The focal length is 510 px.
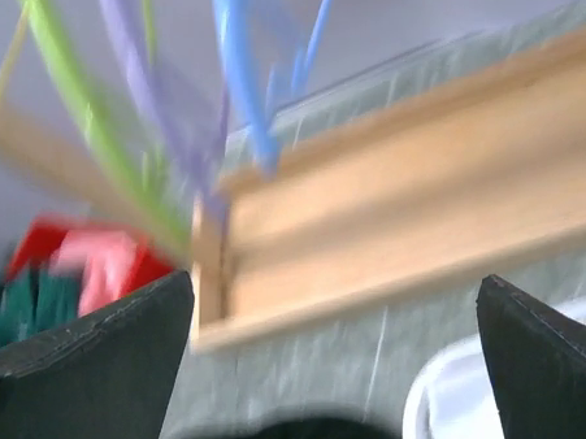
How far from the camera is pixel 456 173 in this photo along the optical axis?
0.592m

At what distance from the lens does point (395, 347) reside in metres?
0.545

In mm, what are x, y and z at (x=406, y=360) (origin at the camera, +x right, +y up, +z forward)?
(120, -150, 532)

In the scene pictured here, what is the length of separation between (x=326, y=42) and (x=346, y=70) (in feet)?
0.200

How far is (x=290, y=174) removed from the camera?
717 millimetres

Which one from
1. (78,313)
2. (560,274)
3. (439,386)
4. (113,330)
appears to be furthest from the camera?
(78,313)

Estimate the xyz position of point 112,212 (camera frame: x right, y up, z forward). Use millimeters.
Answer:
(-183, 7, 545)

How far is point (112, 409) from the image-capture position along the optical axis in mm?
105

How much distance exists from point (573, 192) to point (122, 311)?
51.9 cm

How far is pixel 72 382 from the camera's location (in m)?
0.091

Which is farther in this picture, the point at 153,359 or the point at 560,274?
the point at 560,274

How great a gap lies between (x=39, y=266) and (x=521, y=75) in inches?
27.54

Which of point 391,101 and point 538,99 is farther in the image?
point 391,101

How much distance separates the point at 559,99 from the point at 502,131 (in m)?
0.074

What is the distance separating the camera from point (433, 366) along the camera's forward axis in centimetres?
42.8

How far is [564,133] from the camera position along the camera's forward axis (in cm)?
54.3

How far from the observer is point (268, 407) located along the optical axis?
593mm

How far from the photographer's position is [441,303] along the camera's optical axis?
1.771ft

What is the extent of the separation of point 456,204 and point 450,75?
203 millimetres

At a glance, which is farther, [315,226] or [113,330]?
[315,226]

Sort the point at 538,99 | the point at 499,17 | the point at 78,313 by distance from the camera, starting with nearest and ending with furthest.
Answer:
the point at 538,99 → the point at 499,17 → the point at 78,313

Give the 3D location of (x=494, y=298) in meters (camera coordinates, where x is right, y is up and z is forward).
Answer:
(0.051, -0.020, 0.124)

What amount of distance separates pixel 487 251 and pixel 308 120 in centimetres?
37.9
